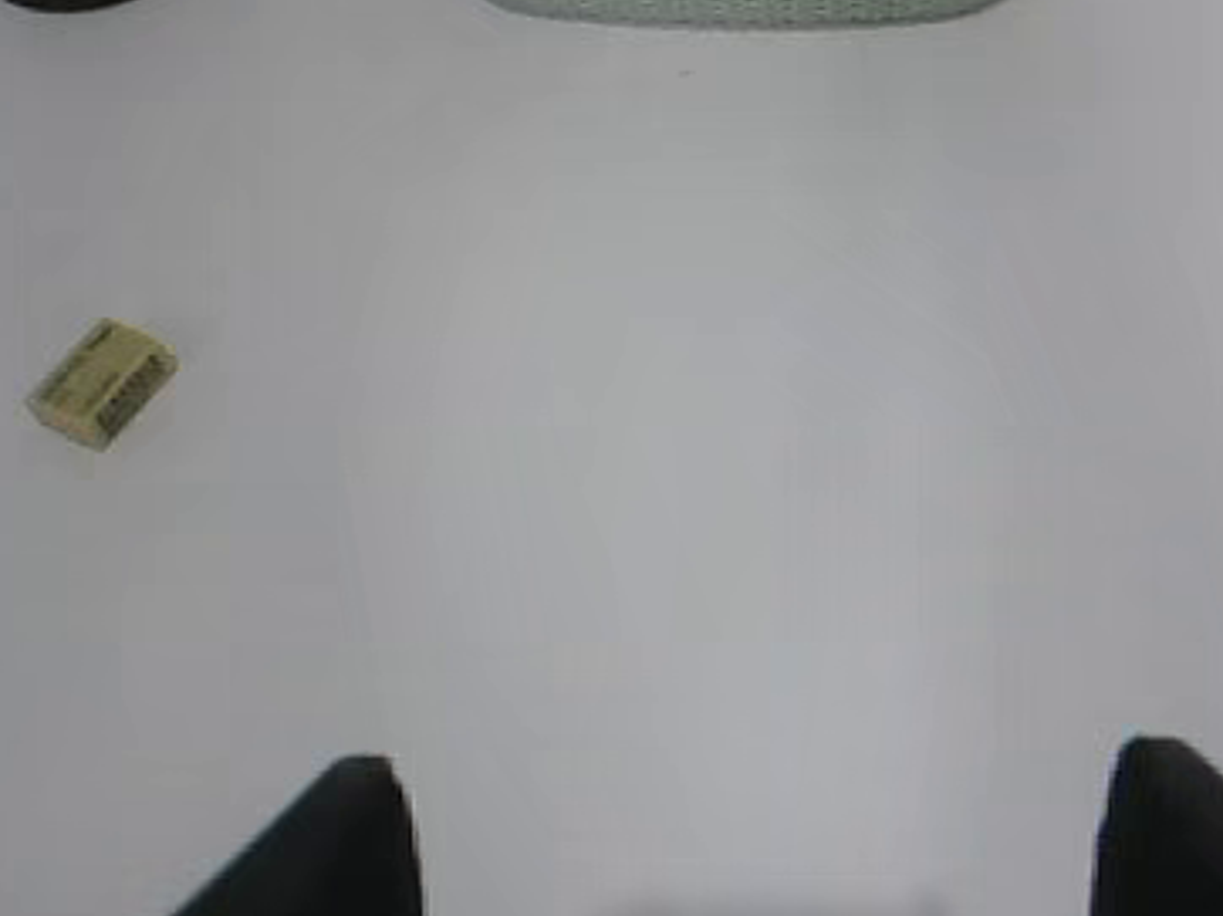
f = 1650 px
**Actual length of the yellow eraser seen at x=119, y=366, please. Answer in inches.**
1.3 in

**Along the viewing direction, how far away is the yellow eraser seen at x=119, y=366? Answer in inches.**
16.6 in

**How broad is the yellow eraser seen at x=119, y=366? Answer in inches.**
0.9 in

